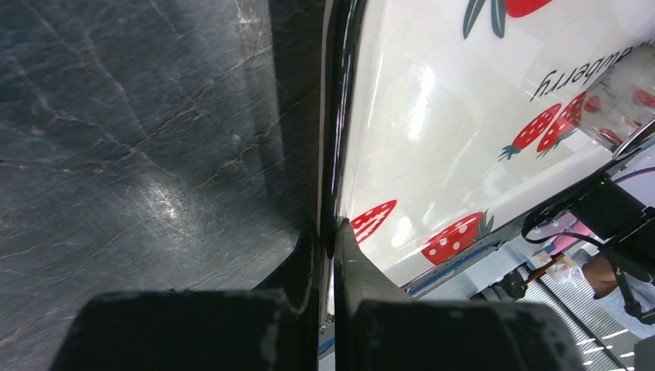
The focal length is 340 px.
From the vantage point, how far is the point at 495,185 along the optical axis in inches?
9.66

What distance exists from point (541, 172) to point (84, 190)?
31.7cm

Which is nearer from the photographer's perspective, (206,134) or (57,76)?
(57,76)

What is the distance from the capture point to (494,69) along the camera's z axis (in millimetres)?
131

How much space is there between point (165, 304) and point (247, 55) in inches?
2.33

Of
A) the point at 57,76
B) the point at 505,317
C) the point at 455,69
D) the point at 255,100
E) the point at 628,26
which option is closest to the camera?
the point at 505,317

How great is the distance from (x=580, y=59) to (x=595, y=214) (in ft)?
1.120

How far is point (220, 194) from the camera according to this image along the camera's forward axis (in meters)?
0.104

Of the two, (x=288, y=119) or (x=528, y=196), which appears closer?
(x=288, y=119)

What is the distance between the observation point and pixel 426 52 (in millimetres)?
103

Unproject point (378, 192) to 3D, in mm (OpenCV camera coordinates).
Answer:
(21, 3, 153)

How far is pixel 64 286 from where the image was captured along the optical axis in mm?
98

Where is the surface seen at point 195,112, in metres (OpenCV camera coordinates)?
(-0.032, -0.018, 0.079)

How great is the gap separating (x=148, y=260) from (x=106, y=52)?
7.2cm

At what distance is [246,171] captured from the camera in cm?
10.2

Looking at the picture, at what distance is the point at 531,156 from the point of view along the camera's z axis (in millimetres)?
239

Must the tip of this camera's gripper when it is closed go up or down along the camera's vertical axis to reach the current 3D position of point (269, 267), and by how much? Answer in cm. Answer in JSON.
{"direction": "down", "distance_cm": 1.9}

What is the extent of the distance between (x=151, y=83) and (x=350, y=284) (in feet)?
0.205

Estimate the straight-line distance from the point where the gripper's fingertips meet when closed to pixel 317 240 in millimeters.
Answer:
30

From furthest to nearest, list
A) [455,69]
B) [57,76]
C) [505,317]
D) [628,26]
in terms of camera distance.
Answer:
[628,26], [455,69], [57,76], [505,317]

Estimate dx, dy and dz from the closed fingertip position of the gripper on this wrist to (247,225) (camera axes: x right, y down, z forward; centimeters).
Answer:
(-2.9, -0.4, -2.6)

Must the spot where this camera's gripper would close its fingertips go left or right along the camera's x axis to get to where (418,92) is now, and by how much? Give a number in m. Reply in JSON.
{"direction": "right", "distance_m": 0.032}

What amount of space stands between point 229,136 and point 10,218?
0.168ft

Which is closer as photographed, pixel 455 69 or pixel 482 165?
pixel 455 69

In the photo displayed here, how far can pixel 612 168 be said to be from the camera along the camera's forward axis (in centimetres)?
43.8

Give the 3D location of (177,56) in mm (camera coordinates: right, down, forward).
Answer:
(-32, -27, 67)

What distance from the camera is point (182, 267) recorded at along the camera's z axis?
12.2 centimetres
